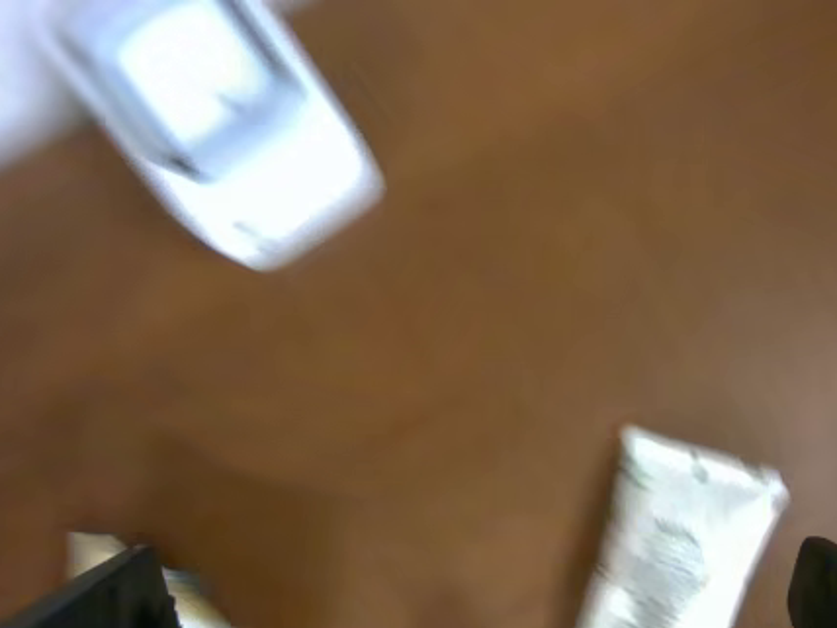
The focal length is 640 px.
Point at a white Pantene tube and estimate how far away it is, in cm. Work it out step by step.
Position in the image: (701, 501)
Edge pixels: (600, 566), (739, 600)
Span in pixels = sqrt((739 - 600)^2 + (600 - 566)^2) = 143 px
Real span: about 6.6 cm
Depth = focal length * real span / span in pixels = 640 * 6.6 / 143 = 29.5 cm
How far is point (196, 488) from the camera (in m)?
0.339
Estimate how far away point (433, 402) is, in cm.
33.9
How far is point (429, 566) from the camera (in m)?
0.330
